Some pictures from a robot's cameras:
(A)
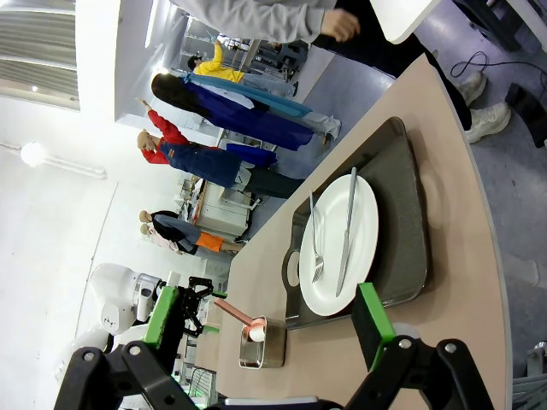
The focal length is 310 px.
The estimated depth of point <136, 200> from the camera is 567 centimetres.
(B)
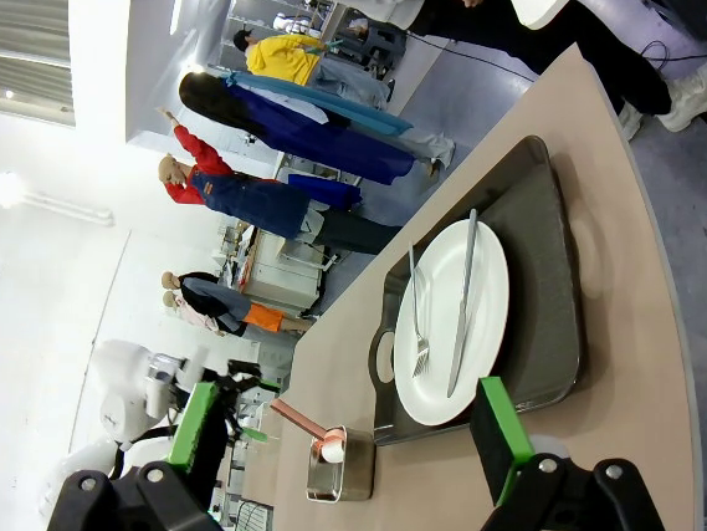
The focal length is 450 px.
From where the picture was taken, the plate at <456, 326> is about 53 centimetres away.
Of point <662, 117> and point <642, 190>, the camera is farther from point <662, 117>.
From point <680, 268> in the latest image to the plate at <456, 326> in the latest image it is 95 centimetres.
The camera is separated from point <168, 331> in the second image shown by 537 centimetres.
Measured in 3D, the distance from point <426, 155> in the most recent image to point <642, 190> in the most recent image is 234 centimetres.
